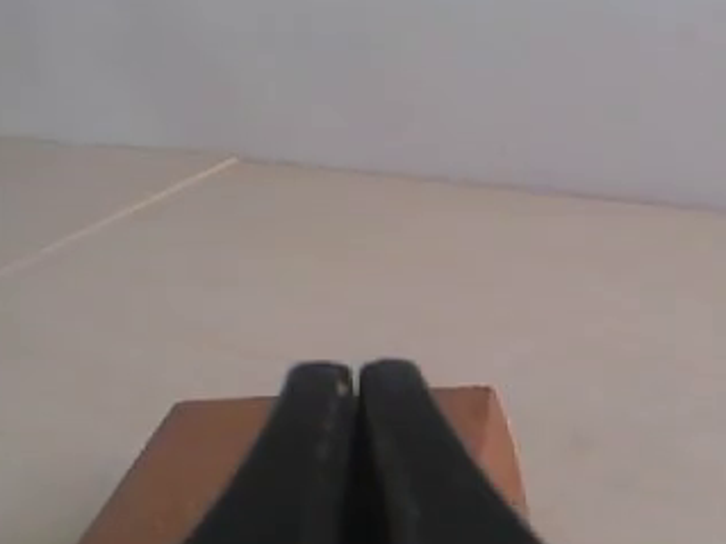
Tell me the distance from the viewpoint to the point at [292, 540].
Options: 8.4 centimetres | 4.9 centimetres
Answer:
8.4 centimetres
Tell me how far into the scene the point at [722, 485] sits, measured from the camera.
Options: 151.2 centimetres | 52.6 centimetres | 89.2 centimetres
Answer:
52.6 centimetres
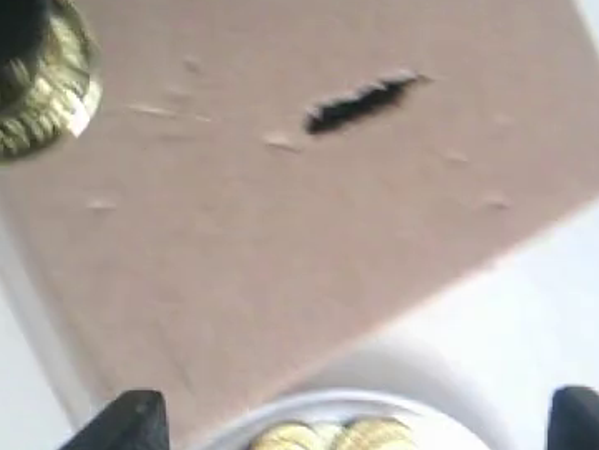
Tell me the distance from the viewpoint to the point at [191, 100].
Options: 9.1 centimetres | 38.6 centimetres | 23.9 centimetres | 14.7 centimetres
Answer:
23.9 centimetres
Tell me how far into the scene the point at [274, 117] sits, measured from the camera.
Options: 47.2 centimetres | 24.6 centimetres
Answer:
24.6 centimetres
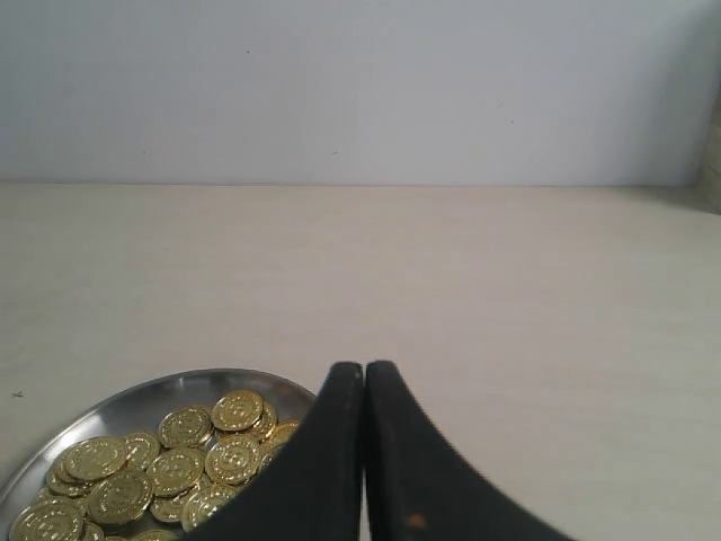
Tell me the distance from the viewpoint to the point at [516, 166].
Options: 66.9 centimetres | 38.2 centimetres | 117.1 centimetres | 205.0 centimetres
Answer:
66.9 centimetres
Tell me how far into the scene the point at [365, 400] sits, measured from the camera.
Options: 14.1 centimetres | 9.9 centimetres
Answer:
9.9 centimetres
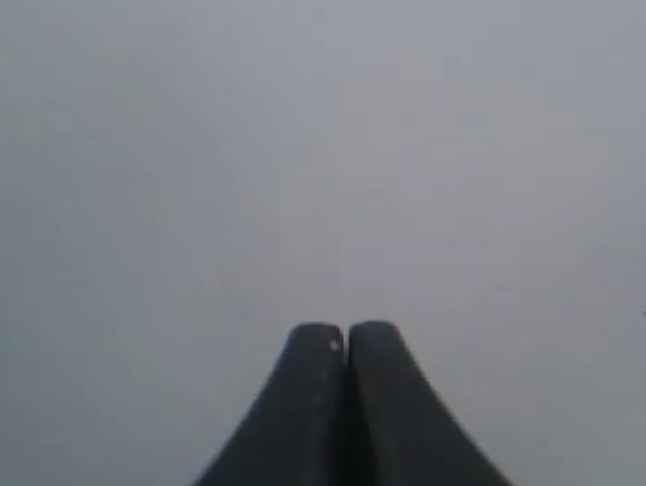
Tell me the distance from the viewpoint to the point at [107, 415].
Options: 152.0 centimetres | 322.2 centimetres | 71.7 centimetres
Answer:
71.7 centimetres
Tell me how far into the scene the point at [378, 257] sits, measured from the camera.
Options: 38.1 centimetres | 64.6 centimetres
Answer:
64.6 centimetres
